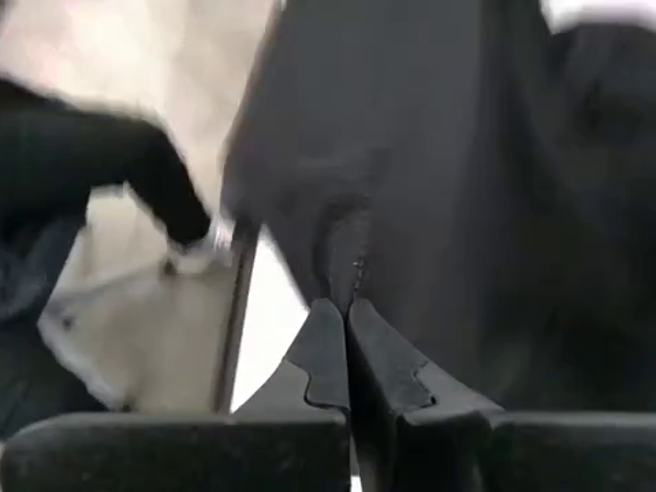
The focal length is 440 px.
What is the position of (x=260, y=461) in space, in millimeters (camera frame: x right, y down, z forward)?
(-5, 17, 34)

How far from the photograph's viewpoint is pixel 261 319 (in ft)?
1.206

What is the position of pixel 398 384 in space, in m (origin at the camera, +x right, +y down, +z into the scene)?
(0.010, 0.021, 0.067)

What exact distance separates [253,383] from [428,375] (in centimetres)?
30.0

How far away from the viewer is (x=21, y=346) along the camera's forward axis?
2.224 ft

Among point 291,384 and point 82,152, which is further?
point 82,152

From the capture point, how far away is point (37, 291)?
27.18 inches

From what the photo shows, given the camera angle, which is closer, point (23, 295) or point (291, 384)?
point (291, 384)

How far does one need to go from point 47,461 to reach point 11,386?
0.805 metres

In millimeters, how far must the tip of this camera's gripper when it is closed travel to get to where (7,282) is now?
741

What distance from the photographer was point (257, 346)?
35.8cm

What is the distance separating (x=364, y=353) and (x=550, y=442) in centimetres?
4.5

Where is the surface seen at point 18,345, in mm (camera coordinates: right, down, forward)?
(-500, 160, 674)

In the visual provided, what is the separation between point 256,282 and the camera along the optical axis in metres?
0.380

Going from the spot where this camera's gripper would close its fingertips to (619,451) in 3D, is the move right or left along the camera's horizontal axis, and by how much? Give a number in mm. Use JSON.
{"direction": "right", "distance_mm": 19}

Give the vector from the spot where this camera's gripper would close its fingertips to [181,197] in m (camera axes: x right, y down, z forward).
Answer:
(-0.365, -0.137, 0.949)

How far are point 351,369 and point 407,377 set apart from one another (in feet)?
0.060

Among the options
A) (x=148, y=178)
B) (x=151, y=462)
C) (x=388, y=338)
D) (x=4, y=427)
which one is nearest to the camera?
(x=151, y=462)

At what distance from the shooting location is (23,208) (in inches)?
29.07

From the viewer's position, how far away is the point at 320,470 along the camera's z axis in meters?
0.035

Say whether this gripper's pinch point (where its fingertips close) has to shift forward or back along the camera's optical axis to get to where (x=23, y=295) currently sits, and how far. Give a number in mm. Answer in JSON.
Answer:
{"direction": "forward", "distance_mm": 564}

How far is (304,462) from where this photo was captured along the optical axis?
3.5cm

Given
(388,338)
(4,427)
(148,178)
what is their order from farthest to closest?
(148,178)
(4,427)
(388,338)

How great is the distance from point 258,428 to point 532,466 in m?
0.022

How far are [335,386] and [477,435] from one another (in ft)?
0.089

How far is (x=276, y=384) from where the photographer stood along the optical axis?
0.065 metres
